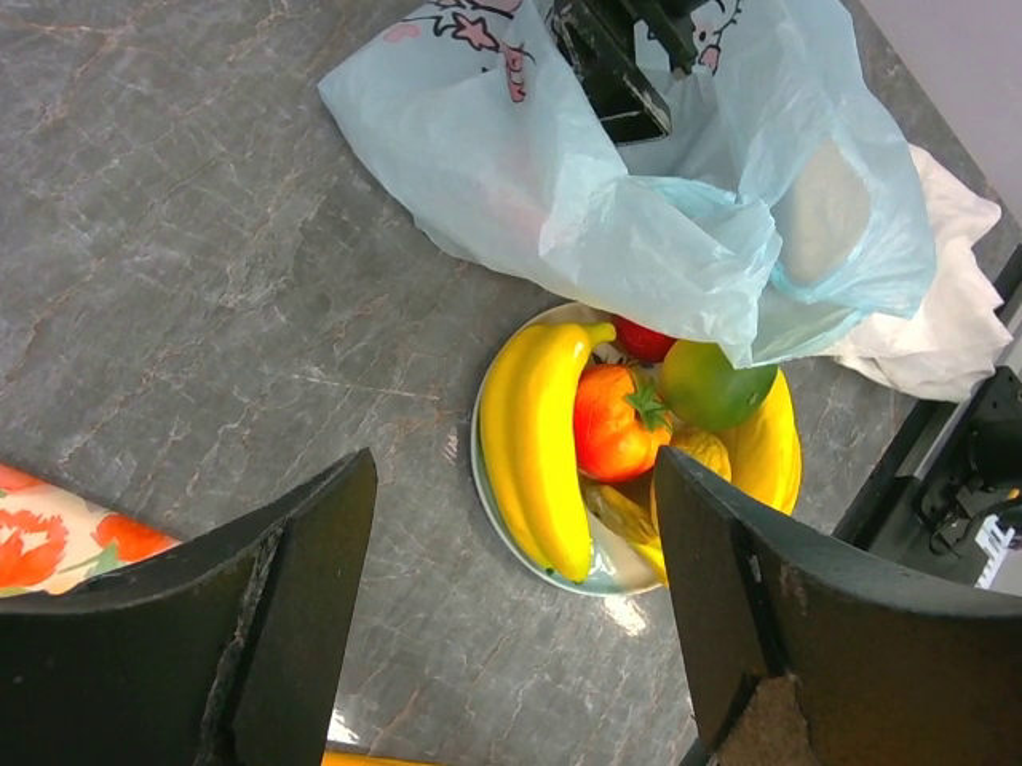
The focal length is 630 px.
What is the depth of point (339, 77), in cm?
39.1
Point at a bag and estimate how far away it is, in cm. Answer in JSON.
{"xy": [751, 232], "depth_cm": 33.3}
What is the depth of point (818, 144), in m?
0.366
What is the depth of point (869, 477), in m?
0.545
